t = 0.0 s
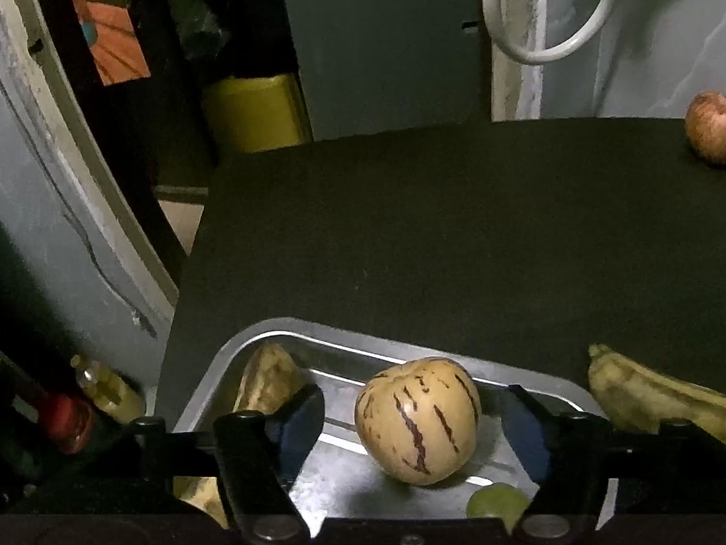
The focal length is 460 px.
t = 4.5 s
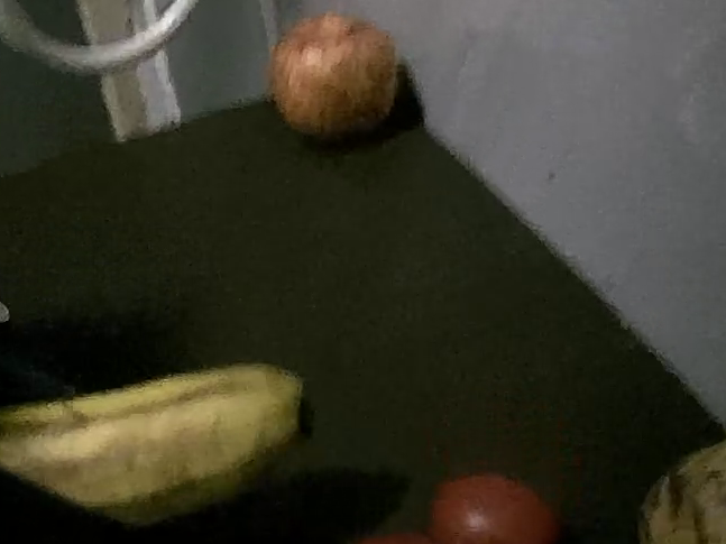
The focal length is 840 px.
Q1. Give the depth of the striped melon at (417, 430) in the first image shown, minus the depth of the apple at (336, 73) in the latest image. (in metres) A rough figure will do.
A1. -0.20

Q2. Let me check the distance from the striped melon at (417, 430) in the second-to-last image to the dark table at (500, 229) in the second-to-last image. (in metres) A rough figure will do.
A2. 0.17

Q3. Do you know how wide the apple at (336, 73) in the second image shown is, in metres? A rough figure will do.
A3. 0.06

